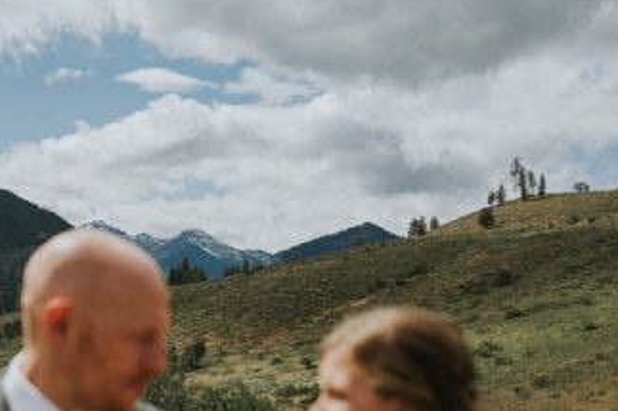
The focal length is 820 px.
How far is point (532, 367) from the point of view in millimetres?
41058

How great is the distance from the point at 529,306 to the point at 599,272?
10.6m

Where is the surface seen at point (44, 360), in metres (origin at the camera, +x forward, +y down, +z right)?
(1.91, 0.38, -0.64)

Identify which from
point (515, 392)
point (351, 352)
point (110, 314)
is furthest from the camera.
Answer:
point (515, 392)

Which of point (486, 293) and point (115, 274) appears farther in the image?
point (486, 293)

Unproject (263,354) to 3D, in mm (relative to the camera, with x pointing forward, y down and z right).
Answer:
(65143, 11960, -3670)

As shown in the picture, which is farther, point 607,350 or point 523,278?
point 523,278

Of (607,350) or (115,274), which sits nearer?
(115,274)

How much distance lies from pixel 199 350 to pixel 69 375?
6588 centimetres

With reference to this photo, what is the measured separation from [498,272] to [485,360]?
29.1 m

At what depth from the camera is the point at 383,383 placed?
235cm

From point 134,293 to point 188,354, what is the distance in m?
64.5

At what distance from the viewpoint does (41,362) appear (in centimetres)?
193

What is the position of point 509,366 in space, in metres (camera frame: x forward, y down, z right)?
(42.43, 8.14, 10.00)

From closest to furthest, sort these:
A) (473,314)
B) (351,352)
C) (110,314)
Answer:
(110,314)
(351,352)
(473,314)

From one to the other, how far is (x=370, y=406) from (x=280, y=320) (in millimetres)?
74786

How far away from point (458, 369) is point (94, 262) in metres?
1.11

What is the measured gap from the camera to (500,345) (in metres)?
47.9

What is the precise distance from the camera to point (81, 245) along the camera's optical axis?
1.93m

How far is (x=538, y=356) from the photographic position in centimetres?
4362

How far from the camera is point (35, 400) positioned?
193 centimetres

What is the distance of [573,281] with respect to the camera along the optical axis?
6546 centimetres

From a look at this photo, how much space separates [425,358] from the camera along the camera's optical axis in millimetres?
2386
